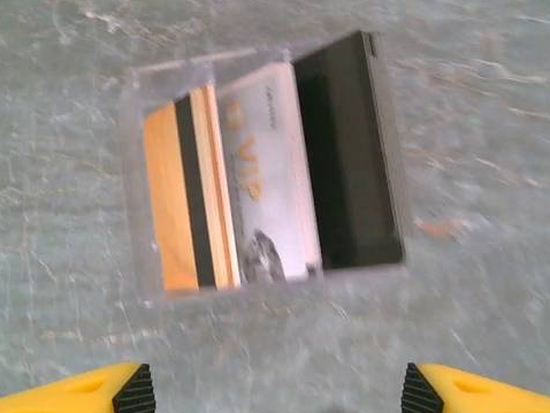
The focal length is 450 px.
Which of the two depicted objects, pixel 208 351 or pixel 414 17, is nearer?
pixel 208 351

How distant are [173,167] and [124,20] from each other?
97 mm

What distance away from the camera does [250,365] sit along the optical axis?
9.18 inches

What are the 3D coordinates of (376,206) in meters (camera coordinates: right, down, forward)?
(0.041, 0.000, 0.181)

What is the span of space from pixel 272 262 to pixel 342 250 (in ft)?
0.099

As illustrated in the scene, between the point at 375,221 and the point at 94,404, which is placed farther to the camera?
the point at 375,221

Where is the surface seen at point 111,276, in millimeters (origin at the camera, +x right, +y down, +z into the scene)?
(-84, 36, 229)

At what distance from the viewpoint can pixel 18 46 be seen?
0.236 m

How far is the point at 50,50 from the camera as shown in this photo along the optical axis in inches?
9.36

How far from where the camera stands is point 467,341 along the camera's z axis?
24.9 cm

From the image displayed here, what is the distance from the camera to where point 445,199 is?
0.256 meters

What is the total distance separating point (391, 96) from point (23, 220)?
208mm

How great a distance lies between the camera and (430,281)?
0.250 metres

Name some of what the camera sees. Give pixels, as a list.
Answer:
- clear box [136,170]

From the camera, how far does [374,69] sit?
0.182m

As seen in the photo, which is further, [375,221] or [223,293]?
[223,293]

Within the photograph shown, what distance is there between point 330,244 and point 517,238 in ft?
0.431

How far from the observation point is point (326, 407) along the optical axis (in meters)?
0.236
